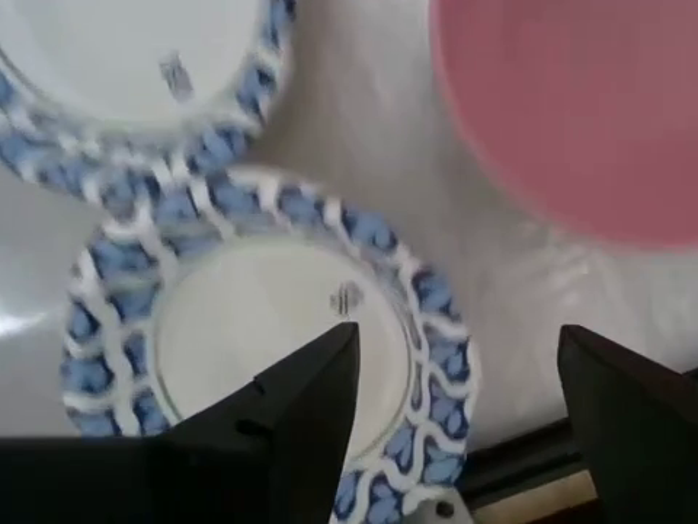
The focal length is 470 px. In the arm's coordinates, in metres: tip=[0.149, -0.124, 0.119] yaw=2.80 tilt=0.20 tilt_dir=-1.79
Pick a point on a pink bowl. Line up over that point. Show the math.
Pink bowl: pixel (639, 101)
Going straight down, the gripper lands at: (441, 265)
Offset right in the picture ≈ 0.088 m
Offset up in the picture ≈ 0.076 m
Picture right, in the arm's axes = (cos(yaw), sin(yaw)) = (cos(2.80), sin(2.80)) = (-0.942, 0.335)
Picture up, in the arm's axes = (-sin(yaw), cos(yaw)) = (-0.335, -0.942)
Move = offset right × picture right + offset up × picture up = 0.088 × (-0.942, 0.335) + 0.076 × (-0.335, -0.942) = (-0.108, -0.042) m
Target = tip + move = (0.149, -0.124) + (-0.108, -0.042) = (0.041, -0.166) m
Distance to move = √((-0.108)² + (-0.042)²) = 0.116 m
Lined up before moving (within 0.02 m)? 0.116 ≥ 0.02, so no
